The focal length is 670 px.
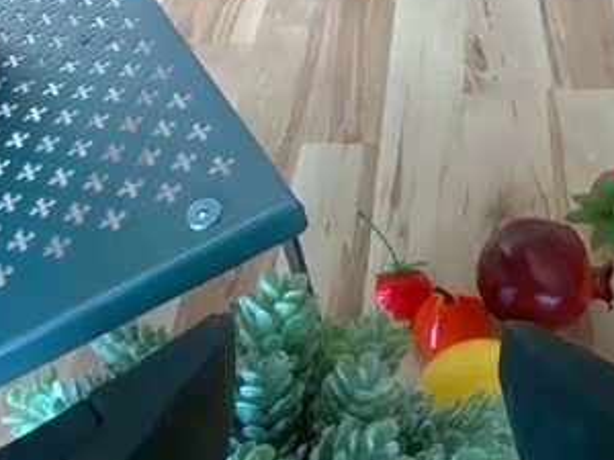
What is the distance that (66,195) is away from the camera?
0.630 feet

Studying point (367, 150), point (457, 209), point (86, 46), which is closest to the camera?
point (86, 46)

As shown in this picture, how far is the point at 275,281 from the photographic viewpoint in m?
0.165

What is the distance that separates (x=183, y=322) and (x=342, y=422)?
197mm

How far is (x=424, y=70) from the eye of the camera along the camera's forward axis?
0.416 m

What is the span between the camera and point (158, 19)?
0.237m

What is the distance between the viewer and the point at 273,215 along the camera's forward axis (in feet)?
0.582

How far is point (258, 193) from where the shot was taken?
0.596ft

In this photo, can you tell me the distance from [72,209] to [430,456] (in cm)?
11.8

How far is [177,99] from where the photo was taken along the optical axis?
0.209 metres

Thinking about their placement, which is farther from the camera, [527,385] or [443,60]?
[443,60]

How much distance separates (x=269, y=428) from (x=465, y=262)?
7.82 inches

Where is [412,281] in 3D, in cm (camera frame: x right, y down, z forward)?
(4.8, 2.3, 30.1)

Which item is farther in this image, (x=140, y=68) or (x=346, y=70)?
(x=346, y=70)

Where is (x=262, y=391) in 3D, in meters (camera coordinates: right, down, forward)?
(-0.010, 0.036, 0.147)

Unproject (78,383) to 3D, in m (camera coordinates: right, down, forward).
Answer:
(-0.058, 0.039, 0.168)

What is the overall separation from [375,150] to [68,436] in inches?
12.92

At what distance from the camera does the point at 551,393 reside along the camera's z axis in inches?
3.41

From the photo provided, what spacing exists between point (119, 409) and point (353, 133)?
1.091ft

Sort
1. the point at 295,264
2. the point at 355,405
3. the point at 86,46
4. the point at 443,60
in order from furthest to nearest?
the point at 443,60 > the point at 86,46 > the point at 295,264 > the point at 355,405

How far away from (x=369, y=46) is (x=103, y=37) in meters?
0.239

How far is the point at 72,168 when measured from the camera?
198 mm
